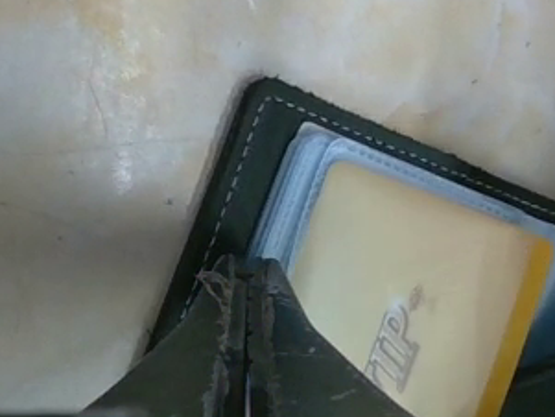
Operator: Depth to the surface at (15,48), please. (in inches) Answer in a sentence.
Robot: From the viewpoint of this photo, the surface at (15,48) is 4.8 in away.
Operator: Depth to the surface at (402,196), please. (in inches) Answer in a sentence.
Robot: From the viewpoint of this photo, the surface at (402,196) is 6.1 in away.
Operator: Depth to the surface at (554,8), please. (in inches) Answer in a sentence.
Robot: From the viewpoint of this photo, the surface at (554,8) is 7.4 in away.
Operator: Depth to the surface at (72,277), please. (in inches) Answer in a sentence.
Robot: From the viewpoint of this photo, the surface at (72,277) is 5.4 in away.
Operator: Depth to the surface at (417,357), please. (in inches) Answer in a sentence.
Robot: From the viewpoint of this photo, the surface at (417,357) is 6.4 in away.
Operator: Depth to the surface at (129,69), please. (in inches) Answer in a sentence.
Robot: From the viewpoint of this photo, the surface at (129,69) is 5.2 in away.
